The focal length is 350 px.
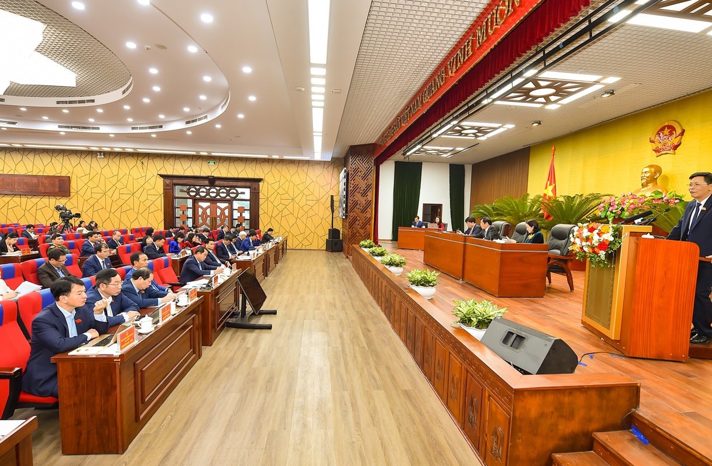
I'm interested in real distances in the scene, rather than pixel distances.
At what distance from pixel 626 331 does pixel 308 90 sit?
5302 mm

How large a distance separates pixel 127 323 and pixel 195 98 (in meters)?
7.71

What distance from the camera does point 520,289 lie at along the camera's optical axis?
4879mm

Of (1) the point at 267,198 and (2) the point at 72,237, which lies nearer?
(2) the point at 72,237

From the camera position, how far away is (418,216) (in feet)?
48.4

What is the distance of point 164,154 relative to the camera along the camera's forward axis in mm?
13866

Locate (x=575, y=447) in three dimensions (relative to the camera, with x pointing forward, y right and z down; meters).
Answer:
(1.90, 1.21, 1.19)

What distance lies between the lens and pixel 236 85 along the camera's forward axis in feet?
22.4

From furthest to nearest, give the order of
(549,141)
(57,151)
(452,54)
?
1. (57,151)
2. (549,141)
3. (452,54)

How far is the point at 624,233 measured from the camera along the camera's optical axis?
111 inches

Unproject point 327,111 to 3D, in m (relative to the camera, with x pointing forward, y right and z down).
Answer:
(6.96, -0.56, -2.39)

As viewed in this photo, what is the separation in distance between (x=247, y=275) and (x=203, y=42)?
332 cm

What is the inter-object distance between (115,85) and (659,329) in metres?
11.2

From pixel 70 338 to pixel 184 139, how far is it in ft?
37.9

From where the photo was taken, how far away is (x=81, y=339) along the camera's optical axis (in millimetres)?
2354

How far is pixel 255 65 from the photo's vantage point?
588 cm

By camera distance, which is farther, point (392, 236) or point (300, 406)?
point (392, 236)

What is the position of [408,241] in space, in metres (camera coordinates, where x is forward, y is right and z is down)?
(11.35, 1.71, 0.27)

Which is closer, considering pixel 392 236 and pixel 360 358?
pixel 360 358

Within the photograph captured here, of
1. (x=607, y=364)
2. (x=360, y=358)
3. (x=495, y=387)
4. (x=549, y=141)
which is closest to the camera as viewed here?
(x=495, y=387)

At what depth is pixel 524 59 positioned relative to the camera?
179 inches

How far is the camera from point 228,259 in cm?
750

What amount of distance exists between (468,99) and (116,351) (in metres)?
5.60
